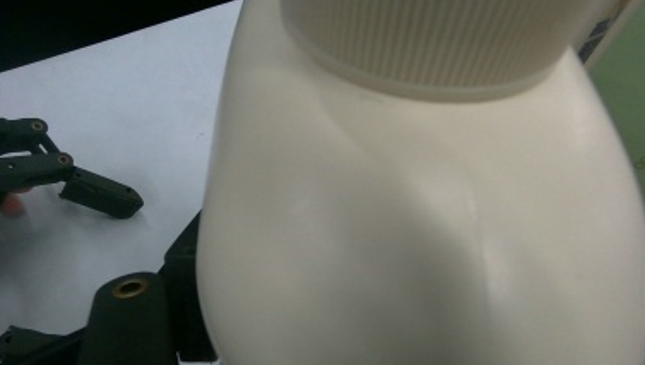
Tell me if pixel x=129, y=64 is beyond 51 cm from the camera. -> no
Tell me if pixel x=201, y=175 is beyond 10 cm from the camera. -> yes
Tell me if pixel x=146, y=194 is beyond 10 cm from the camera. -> yes
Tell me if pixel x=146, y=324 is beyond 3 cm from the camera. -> yes
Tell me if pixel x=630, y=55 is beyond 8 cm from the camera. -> yes
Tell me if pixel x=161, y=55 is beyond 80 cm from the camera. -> no
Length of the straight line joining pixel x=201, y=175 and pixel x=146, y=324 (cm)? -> 20.3 cm
